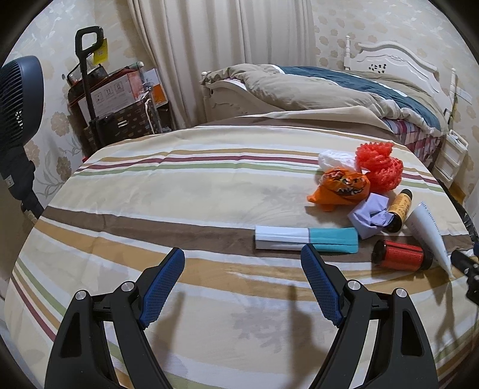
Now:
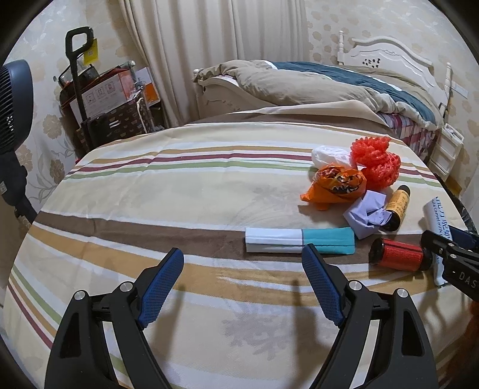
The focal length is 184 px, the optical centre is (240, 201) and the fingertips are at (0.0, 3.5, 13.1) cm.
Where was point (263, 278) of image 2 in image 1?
[271, 273]
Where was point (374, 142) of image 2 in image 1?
[377, 147]
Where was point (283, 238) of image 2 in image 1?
[291, 236]
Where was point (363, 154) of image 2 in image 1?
[367, 158]
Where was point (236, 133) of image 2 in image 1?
[245, 136]
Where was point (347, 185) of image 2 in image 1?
[351, 187]
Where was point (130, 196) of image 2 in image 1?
[140, 194]
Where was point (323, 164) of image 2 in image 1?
[329, 167]
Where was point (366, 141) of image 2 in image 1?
[370, 146]
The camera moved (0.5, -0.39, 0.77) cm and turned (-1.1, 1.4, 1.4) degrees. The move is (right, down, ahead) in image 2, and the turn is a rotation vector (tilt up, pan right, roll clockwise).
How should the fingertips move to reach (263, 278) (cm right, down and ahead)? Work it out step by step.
Match in image 1: (271, 273)
Lens distortion: small
With the camera's turn undone = (271, 273) rotated by (1.1, -1.4, -1.4) degrees = (268, 268)
Parallax in y = 268 - 278 = -10 px
Pixels from centre = 268 - 201 = 67 px
Depth = (focal length * move down - pixels from centre * move ahead) / parallax = (184 * (-0.39) - 67 * 0.77) / (-10) = (-71.76 - 51.59) / (-10) = -123.35 / (-10) = 12.3 cm
Right of the camera: about 1.7 cm
Down from the camera: about 5.5 cm
From the fingertips = (right, down, depth) - fingertips = (1.7, 5.5, 12.3) - (0.0, 3.5, 13.1) = (1.7, 2.0, -0.8) cm
Would the fingertips close on that exact spot? maybe
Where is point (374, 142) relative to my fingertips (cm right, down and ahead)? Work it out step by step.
Match in image 1: (377, 147)
Lens distortion: too large to triangulate
Estimated depth: about 14.9 cm
Right of the camera: about 14.1 cm
Down from the camera: about -6.2 cm
From the fingertips = (right, down, depth) - fingertips = (14.1, -6.2, 14.9) - (0.0, 3.5, 13.1) = (14.1, -9.7, 1.8) cm
Would the fingertips close on that exact spot? no
